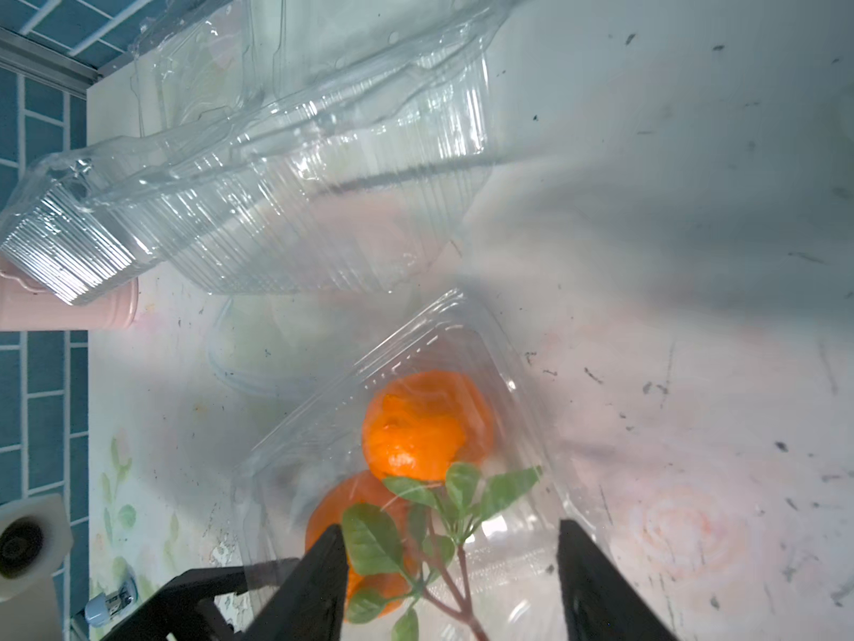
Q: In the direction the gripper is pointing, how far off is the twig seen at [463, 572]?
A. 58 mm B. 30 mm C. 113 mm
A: A.
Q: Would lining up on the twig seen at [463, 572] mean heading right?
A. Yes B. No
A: A.
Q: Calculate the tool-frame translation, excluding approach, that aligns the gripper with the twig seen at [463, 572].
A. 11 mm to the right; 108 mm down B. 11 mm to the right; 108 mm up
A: A.
